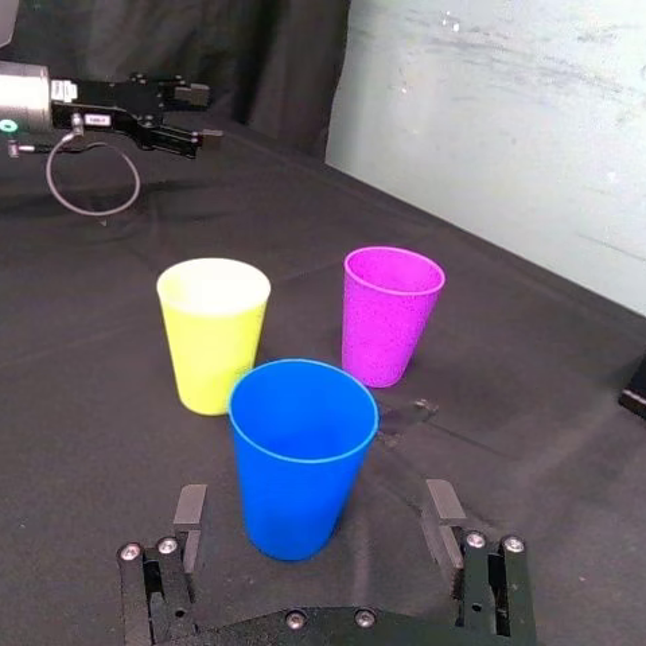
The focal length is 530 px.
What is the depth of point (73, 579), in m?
0.238
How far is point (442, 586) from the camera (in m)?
0.250
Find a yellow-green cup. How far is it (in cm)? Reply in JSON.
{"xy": [213, 333], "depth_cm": 28.2}
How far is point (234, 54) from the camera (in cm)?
91.2
